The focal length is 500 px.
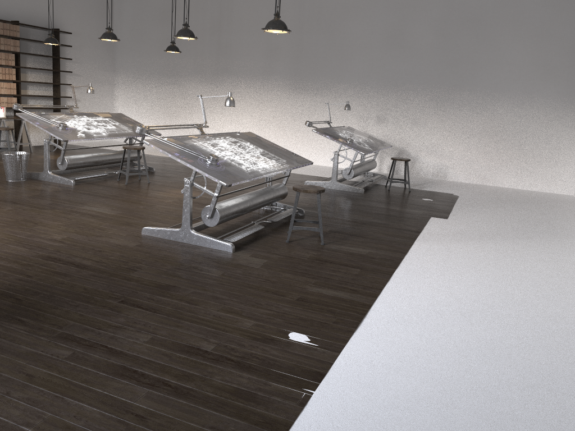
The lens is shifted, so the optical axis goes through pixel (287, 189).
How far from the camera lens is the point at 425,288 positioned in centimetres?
380

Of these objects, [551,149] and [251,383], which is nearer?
[251,383]

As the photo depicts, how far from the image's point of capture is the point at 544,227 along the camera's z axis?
6.18m

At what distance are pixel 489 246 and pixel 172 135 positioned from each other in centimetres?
865

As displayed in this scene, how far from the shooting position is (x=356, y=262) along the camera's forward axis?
4.28 metres

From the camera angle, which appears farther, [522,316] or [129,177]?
[129,177]

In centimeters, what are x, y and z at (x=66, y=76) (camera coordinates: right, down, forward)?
(-494, -253, 1112)

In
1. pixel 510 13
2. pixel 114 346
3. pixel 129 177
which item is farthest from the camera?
pixel 510 13

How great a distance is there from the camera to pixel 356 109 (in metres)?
10.2

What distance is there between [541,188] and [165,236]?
23.9ft

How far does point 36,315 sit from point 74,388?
86 cm

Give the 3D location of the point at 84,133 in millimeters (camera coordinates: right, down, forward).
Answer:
(-2843, -780, 6964)

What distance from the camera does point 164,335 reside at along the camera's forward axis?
9.12 feet

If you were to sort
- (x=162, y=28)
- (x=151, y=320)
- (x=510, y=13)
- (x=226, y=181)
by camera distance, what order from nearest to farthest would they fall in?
(x=151, y=320), (x=226, y=181), (x=510, y=13), (x=162, y=28)

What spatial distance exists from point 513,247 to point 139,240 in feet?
12.3

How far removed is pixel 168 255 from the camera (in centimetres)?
414

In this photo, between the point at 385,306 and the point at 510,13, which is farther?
the point at 510,13

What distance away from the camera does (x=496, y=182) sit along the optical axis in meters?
9.32

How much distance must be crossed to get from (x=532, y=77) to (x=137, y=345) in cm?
855

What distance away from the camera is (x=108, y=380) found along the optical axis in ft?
7.60

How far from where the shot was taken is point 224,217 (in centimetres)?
452

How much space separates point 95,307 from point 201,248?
140 cm

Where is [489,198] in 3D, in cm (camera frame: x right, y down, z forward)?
(324, 14, 798)
